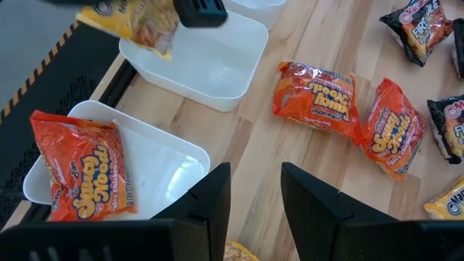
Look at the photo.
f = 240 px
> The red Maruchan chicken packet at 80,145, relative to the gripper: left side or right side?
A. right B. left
B. left
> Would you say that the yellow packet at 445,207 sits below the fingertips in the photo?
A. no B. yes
B. yes
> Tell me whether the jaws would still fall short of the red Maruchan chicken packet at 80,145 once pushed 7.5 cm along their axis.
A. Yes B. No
A. Yes
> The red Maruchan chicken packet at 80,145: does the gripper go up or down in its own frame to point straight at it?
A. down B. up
A. down
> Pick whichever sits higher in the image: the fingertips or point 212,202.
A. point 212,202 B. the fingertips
B. the fingertips
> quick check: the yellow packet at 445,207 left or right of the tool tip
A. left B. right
B. right
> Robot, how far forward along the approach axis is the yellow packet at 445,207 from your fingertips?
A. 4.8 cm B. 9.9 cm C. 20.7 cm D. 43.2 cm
C. 20.7 cm
